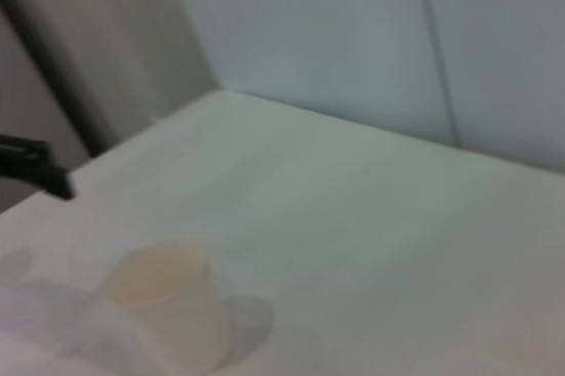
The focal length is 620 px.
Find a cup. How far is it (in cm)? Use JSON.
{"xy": [197, 324], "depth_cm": 42.2}
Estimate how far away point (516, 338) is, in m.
0.405
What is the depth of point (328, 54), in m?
0.686
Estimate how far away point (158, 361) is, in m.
0.451
